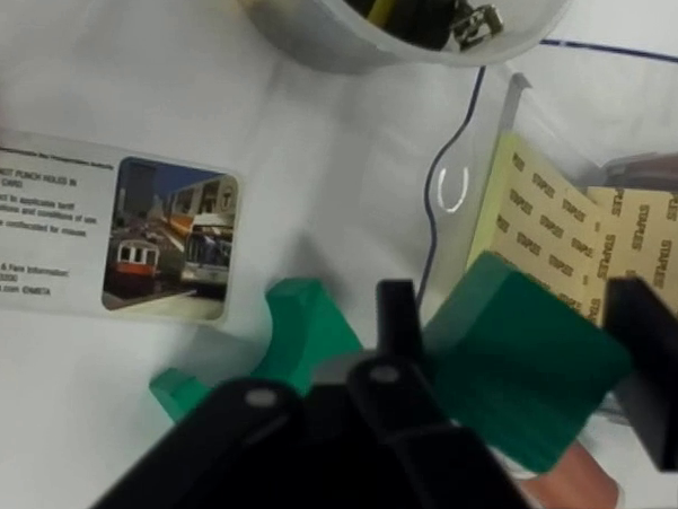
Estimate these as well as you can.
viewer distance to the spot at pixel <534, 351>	14.9 cm.
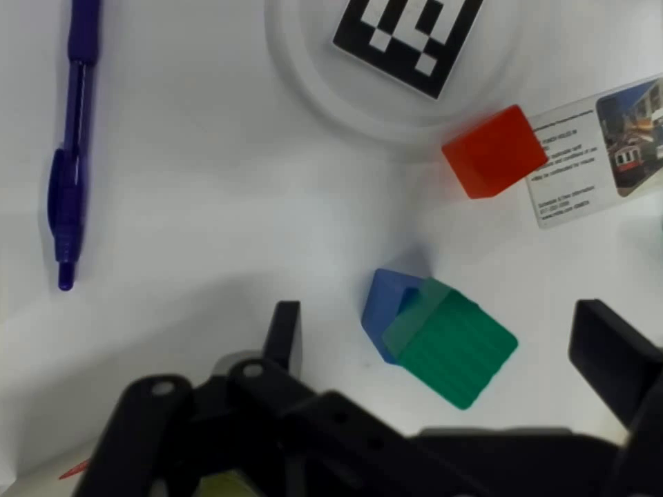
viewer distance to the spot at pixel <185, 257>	23.4 cm.
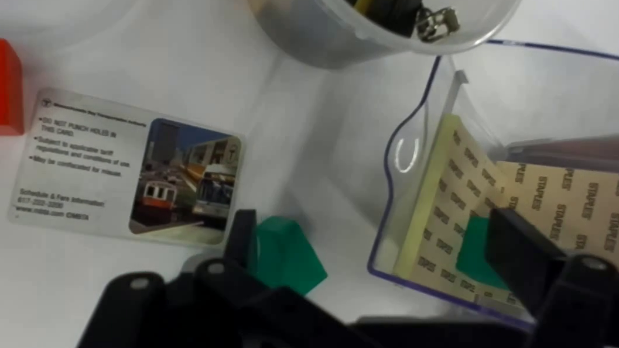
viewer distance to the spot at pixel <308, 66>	21.6 cm.
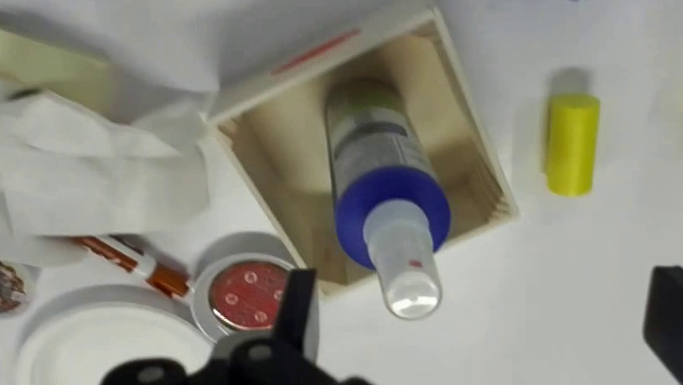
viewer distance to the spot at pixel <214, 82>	37.8 cm.
